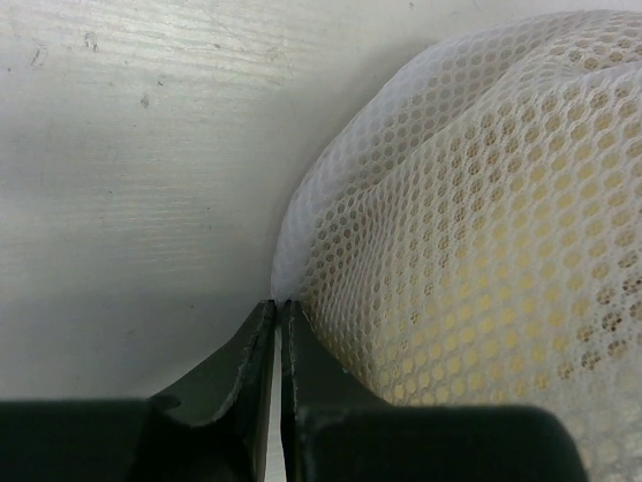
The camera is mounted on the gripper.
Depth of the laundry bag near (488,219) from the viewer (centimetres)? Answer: It's roughly 9.4cm from the lens.
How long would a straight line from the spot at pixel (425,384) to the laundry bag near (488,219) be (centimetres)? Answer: The distance is about 3.7cm.
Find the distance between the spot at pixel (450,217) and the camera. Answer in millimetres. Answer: Looks like 101mm.
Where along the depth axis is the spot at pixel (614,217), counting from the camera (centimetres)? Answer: Around 7.8cm.
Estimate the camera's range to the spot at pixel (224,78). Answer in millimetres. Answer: 125mm.
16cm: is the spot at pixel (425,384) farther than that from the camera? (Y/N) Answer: N
